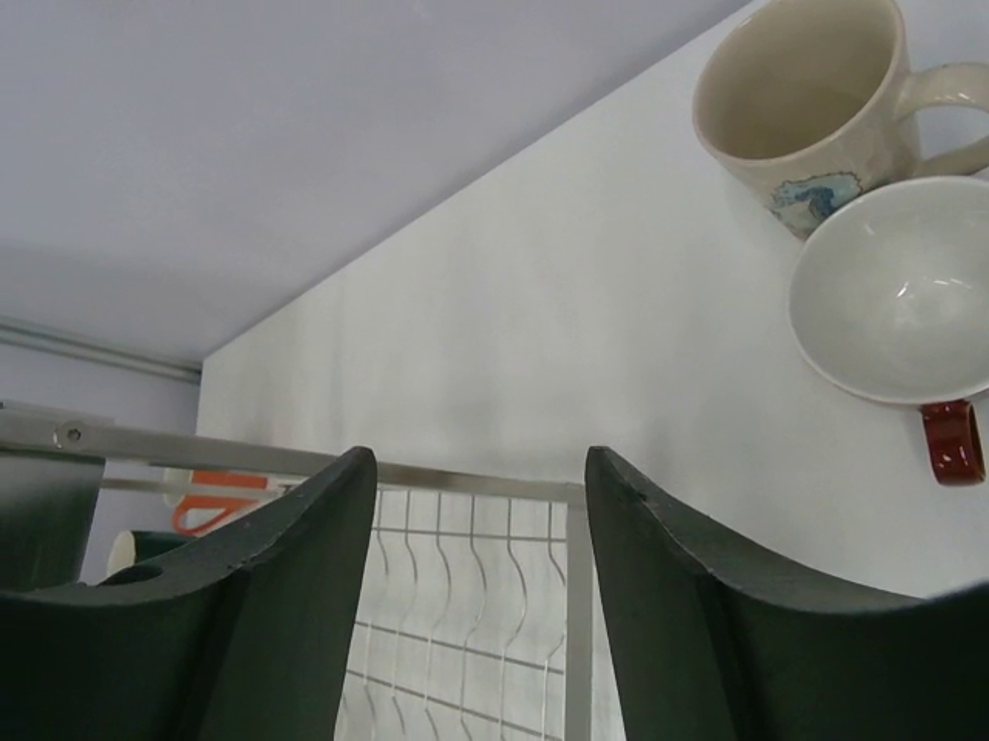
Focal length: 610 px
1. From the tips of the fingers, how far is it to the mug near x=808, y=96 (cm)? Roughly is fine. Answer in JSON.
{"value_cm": 31}
